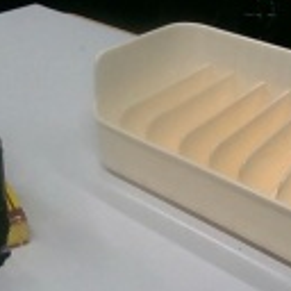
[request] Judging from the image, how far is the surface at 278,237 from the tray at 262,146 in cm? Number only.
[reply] 6.4
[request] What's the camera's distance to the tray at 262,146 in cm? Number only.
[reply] 34.2
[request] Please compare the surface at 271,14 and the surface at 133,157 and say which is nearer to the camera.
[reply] surface at 133,157
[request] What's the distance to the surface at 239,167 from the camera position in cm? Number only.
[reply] 34.9
